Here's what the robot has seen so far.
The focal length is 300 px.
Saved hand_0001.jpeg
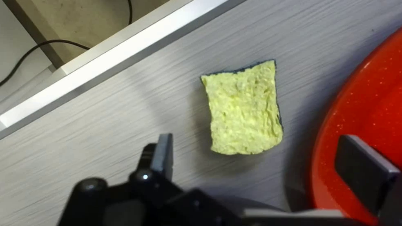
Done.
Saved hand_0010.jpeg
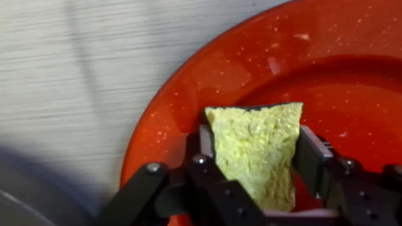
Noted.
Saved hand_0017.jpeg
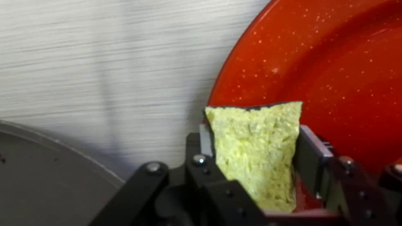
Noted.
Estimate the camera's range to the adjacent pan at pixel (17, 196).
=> about 239 millimetres
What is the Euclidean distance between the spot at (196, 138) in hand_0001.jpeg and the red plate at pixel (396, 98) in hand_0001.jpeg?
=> about 150 millimetres
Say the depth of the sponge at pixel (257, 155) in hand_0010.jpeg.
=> about 158 millimetres
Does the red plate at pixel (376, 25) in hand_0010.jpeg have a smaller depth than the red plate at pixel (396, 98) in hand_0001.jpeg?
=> yep
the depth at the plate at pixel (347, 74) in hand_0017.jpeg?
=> about 168 millimetres
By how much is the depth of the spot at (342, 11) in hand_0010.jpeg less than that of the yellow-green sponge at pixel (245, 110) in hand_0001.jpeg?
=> 76 millimetres
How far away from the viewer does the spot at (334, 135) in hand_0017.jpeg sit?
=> about 179 millimetres
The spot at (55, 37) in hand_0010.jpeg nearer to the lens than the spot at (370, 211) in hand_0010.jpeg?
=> nope
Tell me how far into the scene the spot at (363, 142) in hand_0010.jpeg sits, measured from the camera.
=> about 176 millimetres
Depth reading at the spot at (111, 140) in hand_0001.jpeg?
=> about 244 millimetres
